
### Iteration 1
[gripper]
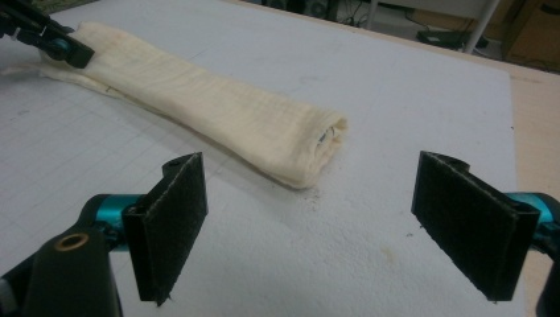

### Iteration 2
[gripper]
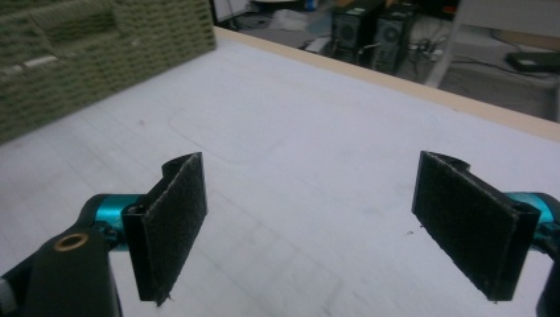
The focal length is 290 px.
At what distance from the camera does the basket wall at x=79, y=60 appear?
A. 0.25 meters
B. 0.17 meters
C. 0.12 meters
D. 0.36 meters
D. 0.36 meters
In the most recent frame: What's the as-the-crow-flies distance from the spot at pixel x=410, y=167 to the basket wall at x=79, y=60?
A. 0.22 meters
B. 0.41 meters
B. 0.41 meters
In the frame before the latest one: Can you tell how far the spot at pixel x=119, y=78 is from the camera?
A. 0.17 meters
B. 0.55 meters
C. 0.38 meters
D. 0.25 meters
D. 0.25 meters
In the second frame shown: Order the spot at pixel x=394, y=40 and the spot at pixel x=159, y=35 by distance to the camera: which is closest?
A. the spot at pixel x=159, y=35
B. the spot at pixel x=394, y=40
A. the spot at pixel x=159, y=35
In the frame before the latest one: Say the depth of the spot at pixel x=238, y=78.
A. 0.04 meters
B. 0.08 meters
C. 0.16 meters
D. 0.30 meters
D. 0.30 meters
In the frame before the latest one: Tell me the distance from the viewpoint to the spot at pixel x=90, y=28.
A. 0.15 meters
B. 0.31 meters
B. 0.31 meters
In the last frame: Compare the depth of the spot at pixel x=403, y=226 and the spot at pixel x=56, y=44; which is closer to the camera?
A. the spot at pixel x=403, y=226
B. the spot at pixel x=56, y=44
A. the spot at pixel x=403, y=226
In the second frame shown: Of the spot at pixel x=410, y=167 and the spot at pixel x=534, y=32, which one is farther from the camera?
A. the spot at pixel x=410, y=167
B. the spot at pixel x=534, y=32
B. the spot at pixel x=534, y=32
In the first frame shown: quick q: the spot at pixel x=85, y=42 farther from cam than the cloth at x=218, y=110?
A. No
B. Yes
B. Yes
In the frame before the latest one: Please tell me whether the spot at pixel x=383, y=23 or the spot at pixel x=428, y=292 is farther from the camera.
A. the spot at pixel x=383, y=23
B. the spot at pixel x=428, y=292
A. the spot at pixel x=383, y=23
